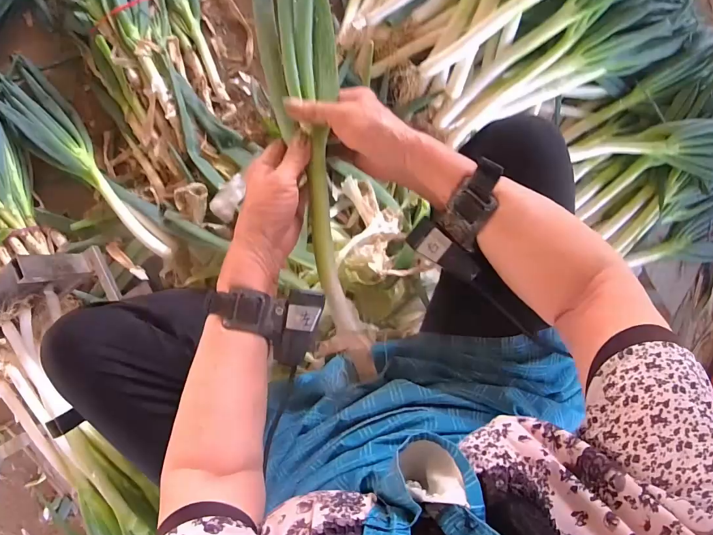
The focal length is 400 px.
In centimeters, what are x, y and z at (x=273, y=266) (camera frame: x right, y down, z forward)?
(-7.4, -0.1, 35.3)

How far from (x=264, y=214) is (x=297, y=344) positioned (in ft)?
0.39

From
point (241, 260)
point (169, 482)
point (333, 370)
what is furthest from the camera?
point (333, 370)

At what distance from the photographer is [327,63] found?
0.36 meters

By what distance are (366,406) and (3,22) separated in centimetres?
141.1

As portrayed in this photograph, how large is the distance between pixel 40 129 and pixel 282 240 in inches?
33.12

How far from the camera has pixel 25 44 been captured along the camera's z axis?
2.399 feet

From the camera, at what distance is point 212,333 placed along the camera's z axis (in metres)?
0.32

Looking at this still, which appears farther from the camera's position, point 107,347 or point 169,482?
point 107,347

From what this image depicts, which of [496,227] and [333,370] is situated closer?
[496,227]

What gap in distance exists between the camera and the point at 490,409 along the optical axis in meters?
0.35

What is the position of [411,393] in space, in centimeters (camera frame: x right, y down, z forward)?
(5.3, 11.3, 35.2)

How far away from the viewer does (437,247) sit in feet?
1.16

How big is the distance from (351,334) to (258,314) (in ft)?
0.34

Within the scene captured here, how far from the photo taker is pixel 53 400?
0.52 m

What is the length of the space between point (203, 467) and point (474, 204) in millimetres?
304

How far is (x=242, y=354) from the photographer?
31.6 centimetres

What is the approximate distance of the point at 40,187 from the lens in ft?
2.50

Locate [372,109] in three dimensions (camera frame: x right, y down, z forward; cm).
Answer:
(1.9, -14.0, 34.1)

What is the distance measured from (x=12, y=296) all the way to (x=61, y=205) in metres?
0.32

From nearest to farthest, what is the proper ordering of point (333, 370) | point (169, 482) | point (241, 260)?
point (169, 482) < point (241, 260) < point (333, 370)

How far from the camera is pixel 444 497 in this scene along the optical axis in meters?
0.21

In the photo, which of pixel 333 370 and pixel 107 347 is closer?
pixel 107 347
